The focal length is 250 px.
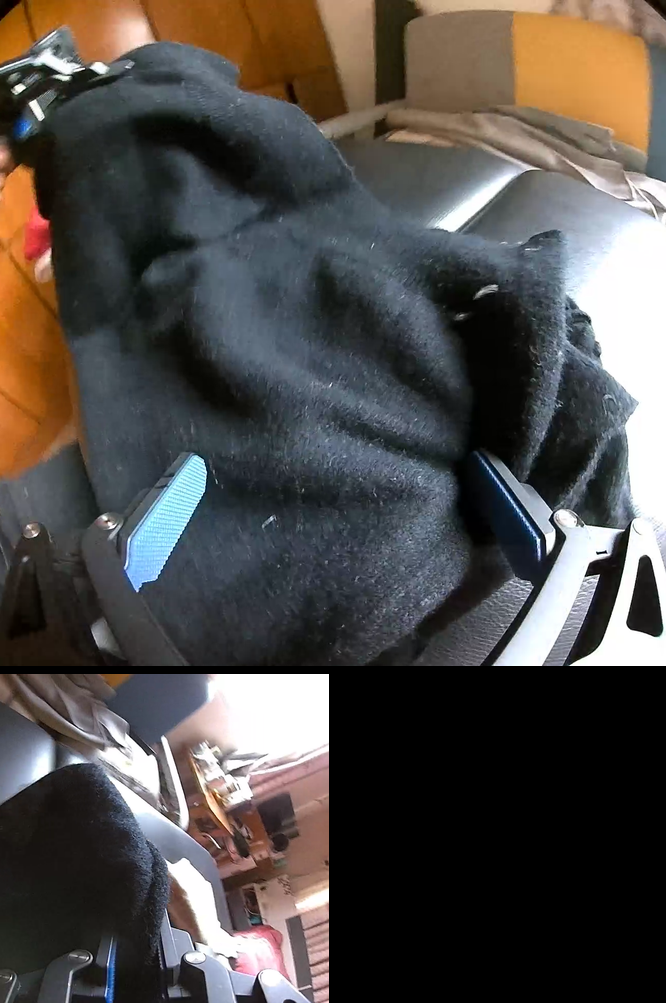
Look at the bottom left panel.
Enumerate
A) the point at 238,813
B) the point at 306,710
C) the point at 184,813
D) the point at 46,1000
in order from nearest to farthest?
the point at 46,1000 → the point at 184,813 → the point at 306,710 → the point at 238,813

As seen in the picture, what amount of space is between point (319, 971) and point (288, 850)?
1.802 meters

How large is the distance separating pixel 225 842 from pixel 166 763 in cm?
103.7

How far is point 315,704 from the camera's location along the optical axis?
51.20 inches

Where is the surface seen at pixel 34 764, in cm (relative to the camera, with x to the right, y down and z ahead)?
(-20.3, -12.1, 34.6)

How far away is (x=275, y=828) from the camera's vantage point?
287.9 cm

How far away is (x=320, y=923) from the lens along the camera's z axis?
281.4 cm

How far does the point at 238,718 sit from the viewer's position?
142.9 cm

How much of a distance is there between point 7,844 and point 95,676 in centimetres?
77.4

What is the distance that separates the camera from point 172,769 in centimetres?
110.7

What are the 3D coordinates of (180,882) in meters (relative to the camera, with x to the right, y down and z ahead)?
(0.037, 0.098, 0.555)

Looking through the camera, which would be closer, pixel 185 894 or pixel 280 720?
pixel 185 894

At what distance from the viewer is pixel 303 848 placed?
3075mm

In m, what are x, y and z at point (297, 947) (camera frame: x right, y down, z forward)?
(1.834, 1.437, 2.784)

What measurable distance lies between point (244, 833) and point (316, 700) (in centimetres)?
132.3

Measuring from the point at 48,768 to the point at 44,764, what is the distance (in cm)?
1.2

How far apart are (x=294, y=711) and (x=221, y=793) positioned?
0.801 meters

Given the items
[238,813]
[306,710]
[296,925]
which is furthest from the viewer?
[296,925]

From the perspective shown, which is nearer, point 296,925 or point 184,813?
point 184,813

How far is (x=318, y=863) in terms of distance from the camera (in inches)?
117.21

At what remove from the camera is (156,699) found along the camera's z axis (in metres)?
0.953

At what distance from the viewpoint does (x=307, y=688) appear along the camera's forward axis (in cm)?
116.9
